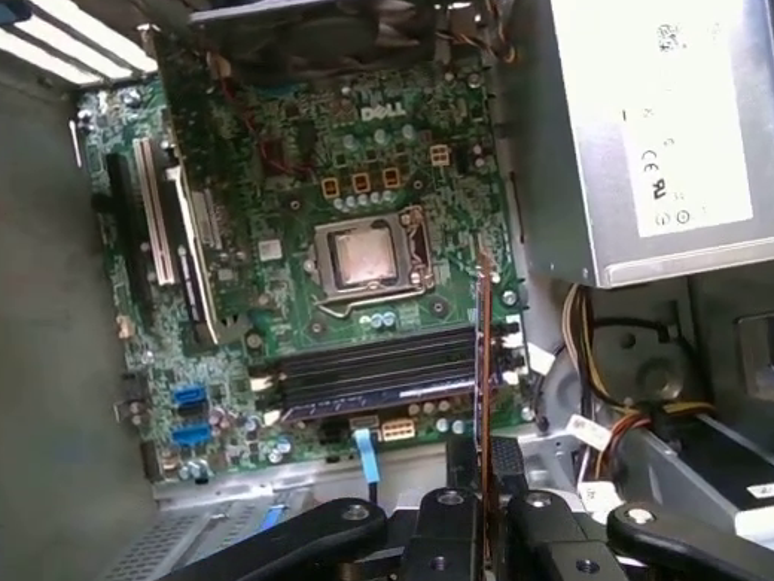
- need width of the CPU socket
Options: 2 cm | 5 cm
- 5 cm
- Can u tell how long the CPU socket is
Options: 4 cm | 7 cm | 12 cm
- 7 cm
